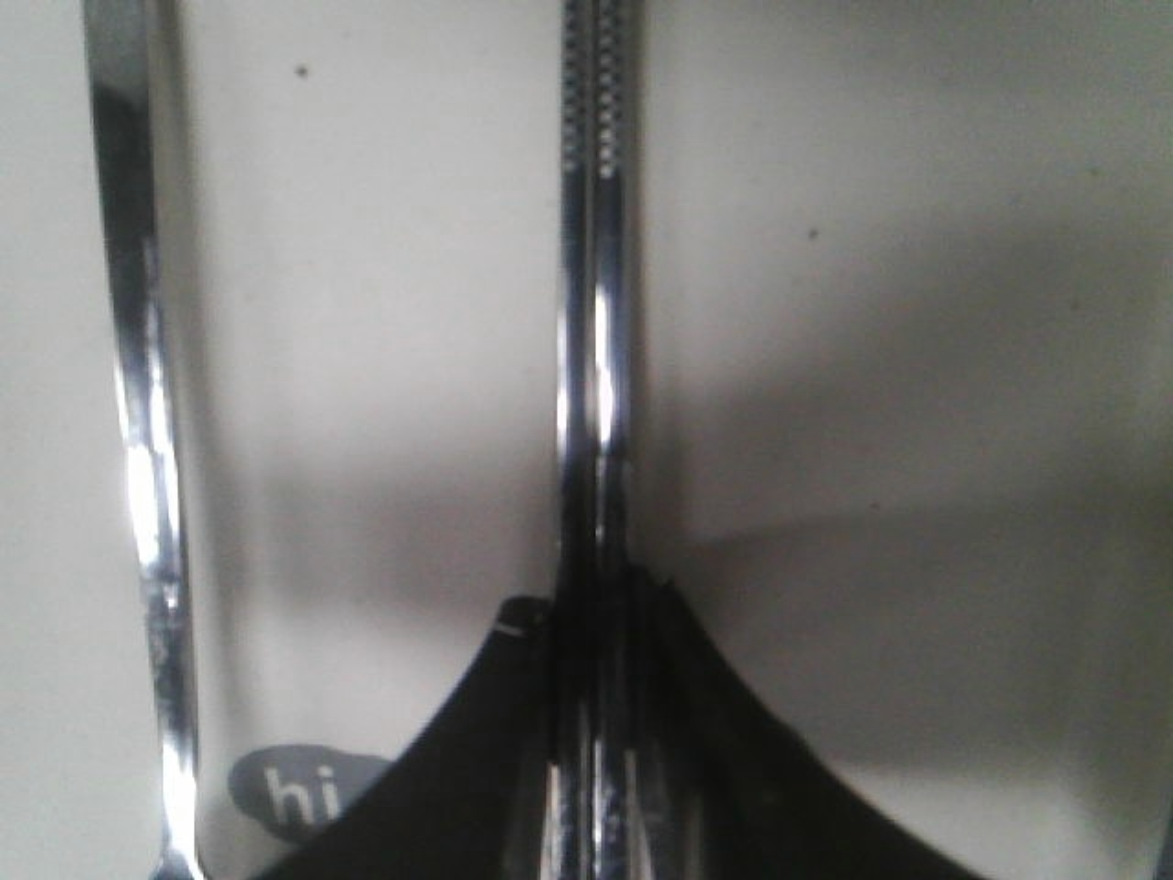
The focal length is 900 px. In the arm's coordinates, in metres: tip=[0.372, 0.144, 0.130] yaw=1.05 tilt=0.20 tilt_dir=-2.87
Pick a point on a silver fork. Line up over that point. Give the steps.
Silver fork: pixel (140, 310)
Where the gripper would land: (608, 651)
Offset right in the picture: about -0.061 m
Offset up in the picture: about 0.046 m
Picture right, in the arm's axes = (cos(yaw), sin(yaw)) = (cos(1.05), sin(1.05)) = (0.498, 0.867)
Picture up, in the arm's axes = (-sin(yaw), cos(yaw)) = (-0.867, 0.498)
Move = offset right * picture right + offset up * picture up = -0.061 * (0.498, 0.867) + 0.046 * (-0.867, 0.498) = (-0.070, -0.030) m
New position = tip + move = (0.372, 0.144) + (-0.070, -0.030) = (0.302, 0.114) m
Distance to move = sqrt((-0.070)^2 + (-0.030)^2) = 0.076 m
Lined up before the move (within 0.02 m)? 0.076 >= 0.02, so no
